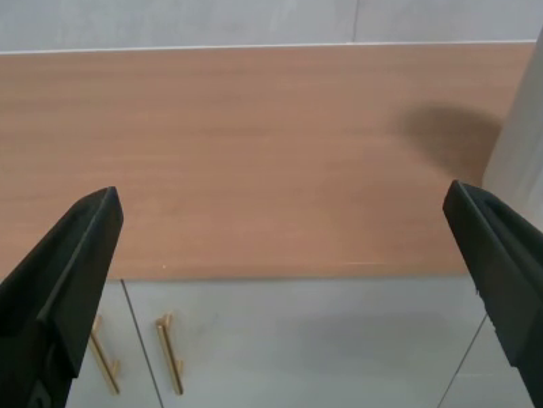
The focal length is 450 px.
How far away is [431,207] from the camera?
0.48 m

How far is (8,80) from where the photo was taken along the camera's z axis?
0.74 m

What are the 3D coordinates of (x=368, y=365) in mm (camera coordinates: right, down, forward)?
(123, 205, 556)

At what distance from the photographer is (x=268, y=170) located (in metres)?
0.53

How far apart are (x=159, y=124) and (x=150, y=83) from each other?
15.9cm

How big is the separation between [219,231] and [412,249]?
190mm

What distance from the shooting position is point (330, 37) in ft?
2.92

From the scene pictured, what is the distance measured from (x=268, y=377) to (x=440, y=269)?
0.27 metres

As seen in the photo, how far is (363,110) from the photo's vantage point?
0.67 meters

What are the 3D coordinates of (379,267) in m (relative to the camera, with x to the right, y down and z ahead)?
(0.101, 0.059, 0.413)

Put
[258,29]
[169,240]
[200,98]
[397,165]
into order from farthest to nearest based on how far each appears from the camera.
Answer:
[258,29], [200,98], [397,165], [169,240]

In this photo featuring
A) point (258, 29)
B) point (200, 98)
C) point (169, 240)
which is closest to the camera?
point (169, 240)

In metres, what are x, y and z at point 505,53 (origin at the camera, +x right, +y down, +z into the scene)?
(0.456, -0.292, 0.875)

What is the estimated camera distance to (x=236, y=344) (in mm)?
503

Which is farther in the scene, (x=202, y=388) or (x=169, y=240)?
(x=202, y=388)

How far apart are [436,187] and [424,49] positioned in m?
0.49

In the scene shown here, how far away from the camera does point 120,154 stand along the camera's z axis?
55.5 cm

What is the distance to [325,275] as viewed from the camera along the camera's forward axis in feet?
1.35

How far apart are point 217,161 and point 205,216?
0.11 meters

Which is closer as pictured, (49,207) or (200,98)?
(49,207)

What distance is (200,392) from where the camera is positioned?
0.58 metres

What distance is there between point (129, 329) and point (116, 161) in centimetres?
20.9
